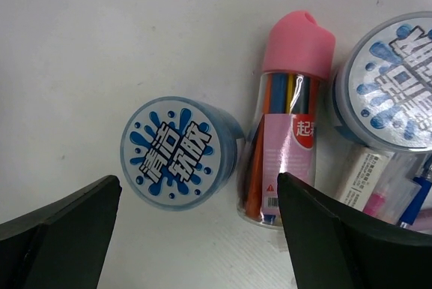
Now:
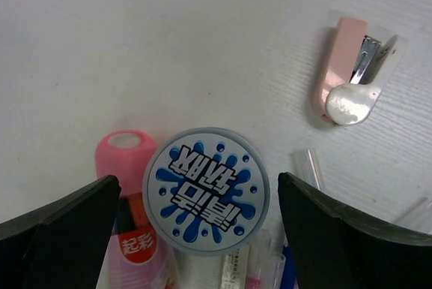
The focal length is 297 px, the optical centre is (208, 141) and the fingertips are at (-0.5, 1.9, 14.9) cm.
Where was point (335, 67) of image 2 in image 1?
out of view
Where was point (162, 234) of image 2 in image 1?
[348, 112]
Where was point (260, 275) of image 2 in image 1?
[388, 193]
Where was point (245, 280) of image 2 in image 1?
[372, 193]
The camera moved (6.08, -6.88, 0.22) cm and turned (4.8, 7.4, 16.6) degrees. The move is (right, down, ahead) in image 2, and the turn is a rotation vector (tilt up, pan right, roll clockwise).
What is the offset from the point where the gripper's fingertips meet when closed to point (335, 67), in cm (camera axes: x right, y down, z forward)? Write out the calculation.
Same point in image 1: out of view, so can't triangulate
Depth by eye ≈ 18.0 cm
Right of the camera = (x - centre x) · depth / focal length = (335 - 208) · 18.0 / 297 = 7.7 cm
Down from the camera = (y - centre y) · depth / focal length = (67 - 141) · 18.0 / 297 = -4.5 cm
Offset = (right, down, depth) - fingertips = (7.7, -4.5, 18.0) - (-0.5, 1.9, 14.9) = (8.2, -6.4, 3.1) cm
Between the fingers? no
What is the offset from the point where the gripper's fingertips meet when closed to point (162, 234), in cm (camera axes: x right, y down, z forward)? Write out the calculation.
Same point in image 1: (348, 112)
Lens distortion: small
With the camera's turn undone = (348, 112) rotated by (-4.8, -7.4, -16.6) degrees = (293, 106)
Disparity in x = 293 - 162 = 131 px
Pixels from centre = 293 - 208 = 85 px
Depth = (focal length · move right - pixels from centre · move ahead) / disparity = (297 · 6.08 - 85 · 0.22) / 131 = (1805.76 - 18.7) / 131 = 1787.06 / 131 = 13.6 cm
Right of the camera = (x - centre x) · depth / focal length = (162 - 208) · 13.6 / 297 = -2.1 cm
Down from the camera = (y - centre y) · depth / focal length = (234 - 141) · 13.6 / 297 = 4.3 cm
Offset = (right, down, depth) - fingertips = (-2.1, 4.3, 13.6) - (-0.5, 1.9, 14.9) = (-1.6, 2.4, -1.3) cm
Between the fingers? maybe
